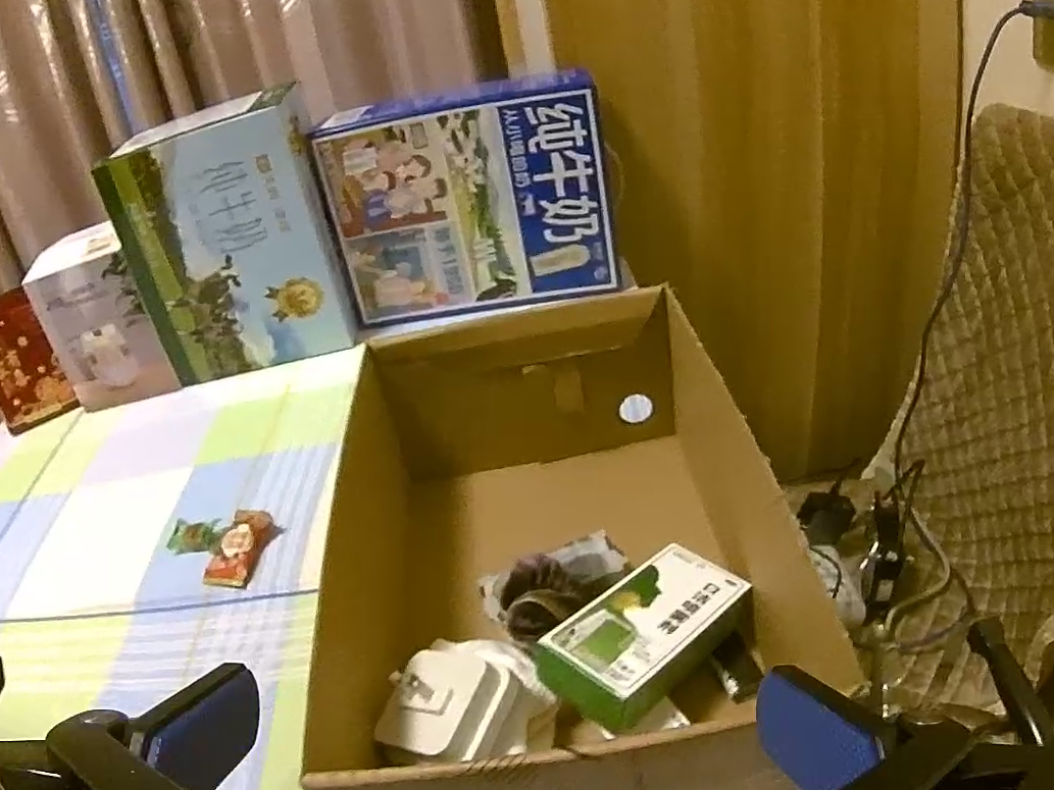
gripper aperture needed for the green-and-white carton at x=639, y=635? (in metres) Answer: Best guess: 0.061 metres.
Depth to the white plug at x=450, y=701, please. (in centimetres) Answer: Depth: 34.3 centimetres.
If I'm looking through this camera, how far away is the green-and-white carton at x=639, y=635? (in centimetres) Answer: 36.8 centimetres or so.
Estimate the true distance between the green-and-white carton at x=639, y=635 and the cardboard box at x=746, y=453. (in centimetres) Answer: Close to 10.5 centimetres.
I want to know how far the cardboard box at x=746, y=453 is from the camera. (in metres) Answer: Around 0.369 metres.
